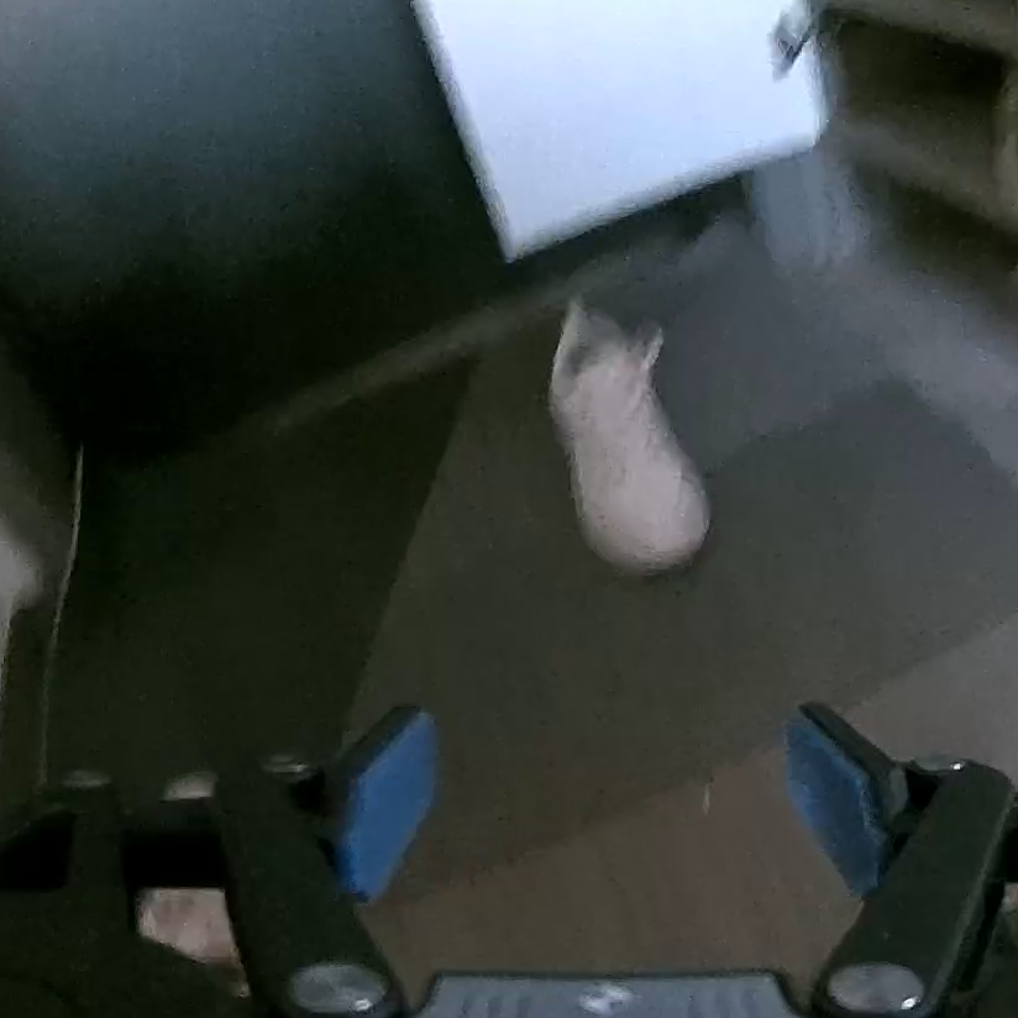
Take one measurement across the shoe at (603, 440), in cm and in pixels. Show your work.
Physical span ≈ 9.7 cm
Edges: (565, 450), (667, 424)
Apparent span = √((667 − 565)² + (450 − 424)²) = 105 px
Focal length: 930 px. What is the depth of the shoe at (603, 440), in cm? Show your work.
Depth = focal length × physical span ÷ apparent span = 930 × 9.7 ÷ 105 = 85.9 cm
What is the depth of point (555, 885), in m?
0.632
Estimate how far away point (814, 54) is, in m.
0.917
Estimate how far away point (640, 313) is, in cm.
111.5
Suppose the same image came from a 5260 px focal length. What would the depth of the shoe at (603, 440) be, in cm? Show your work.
Depth = focal length × physical span ÷ apparent span = 5260 × 9.7 ÷ 105 = 485.9 cm
